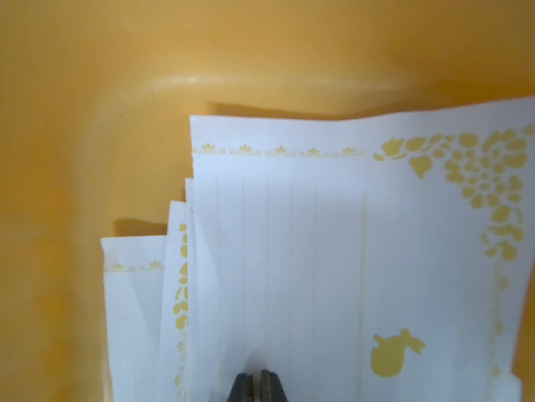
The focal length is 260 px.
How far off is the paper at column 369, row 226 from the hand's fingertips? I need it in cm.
approximately 6.6 cm
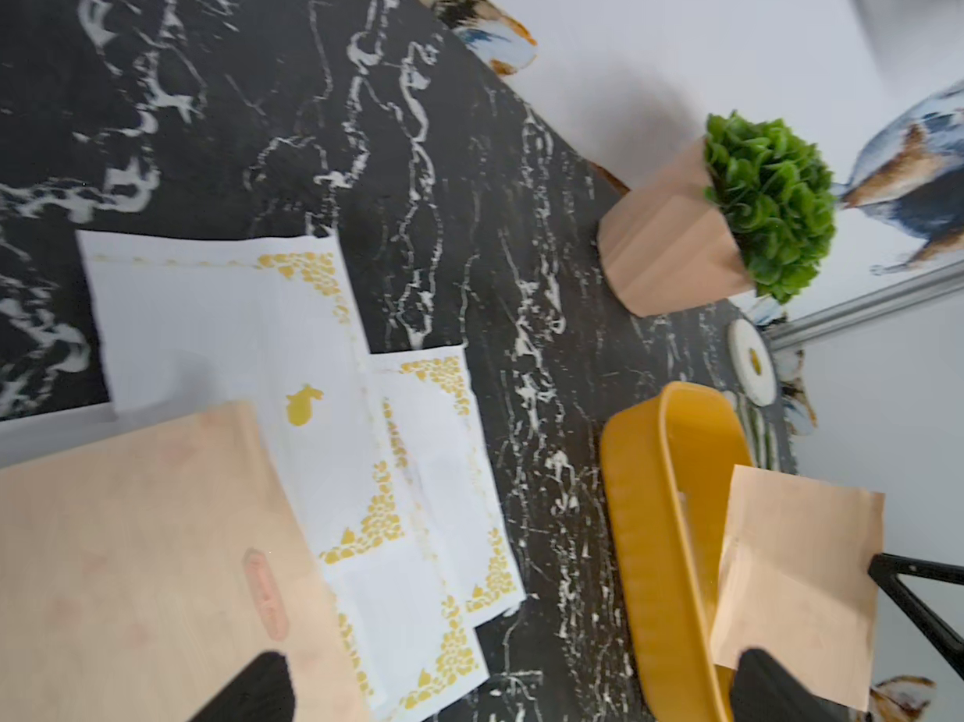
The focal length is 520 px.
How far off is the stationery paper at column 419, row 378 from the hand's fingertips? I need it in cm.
approximately 21.4 cm
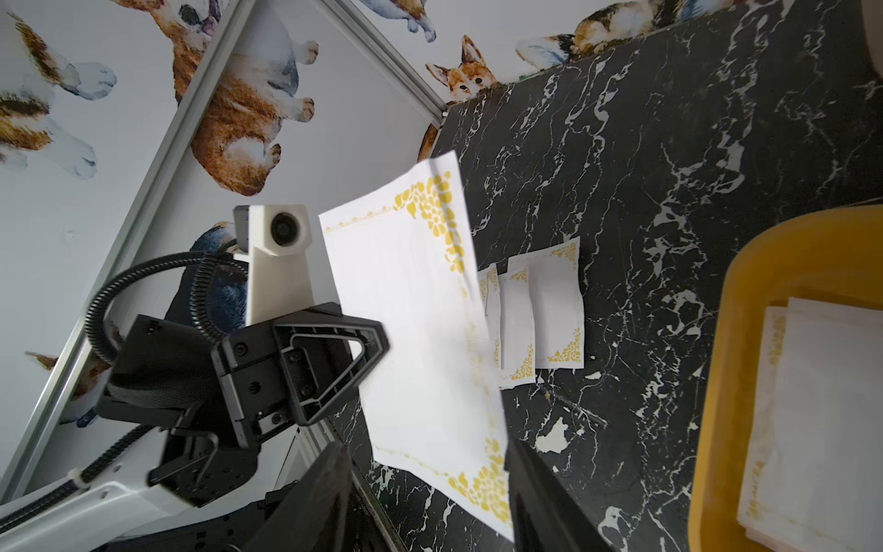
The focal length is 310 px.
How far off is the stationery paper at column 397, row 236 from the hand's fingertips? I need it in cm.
approximately 8.4 cm
